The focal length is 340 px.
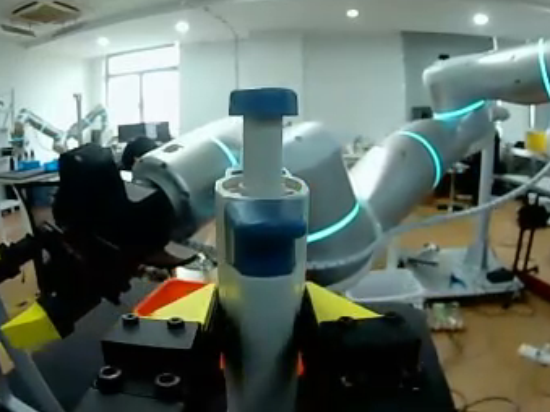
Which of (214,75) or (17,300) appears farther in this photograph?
(214,75)

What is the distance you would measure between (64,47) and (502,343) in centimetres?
635.4

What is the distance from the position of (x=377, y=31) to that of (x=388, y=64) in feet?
1.78

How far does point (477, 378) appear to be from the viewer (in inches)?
50.78

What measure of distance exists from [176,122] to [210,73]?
1.00 m

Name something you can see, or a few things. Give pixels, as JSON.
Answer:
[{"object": "pipette", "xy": [262, 271]}]

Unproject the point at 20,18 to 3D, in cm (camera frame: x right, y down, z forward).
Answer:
(-310.7, -216.1, 285.9)

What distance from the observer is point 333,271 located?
32.8 centimetres

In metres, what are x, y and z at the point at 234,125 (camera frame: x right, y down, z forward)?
(-0.049, -0.097, 0.409)

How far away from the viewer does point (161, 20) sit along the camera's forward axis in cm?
377.3

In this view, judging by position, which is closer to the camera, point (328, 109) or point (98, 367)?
point (98, 367)

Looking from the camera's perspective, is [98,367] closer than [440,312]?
Yes

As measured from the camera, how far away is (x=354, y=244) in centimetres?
32.8

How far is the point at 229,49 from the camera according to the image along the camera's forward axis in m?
5.04

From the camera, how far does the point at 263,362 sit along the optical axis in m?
0.10

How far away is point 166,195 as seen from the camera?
30.9cm

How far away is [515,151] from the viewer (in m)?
4.07

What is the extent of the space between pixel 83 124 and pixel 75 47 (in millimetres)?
2878
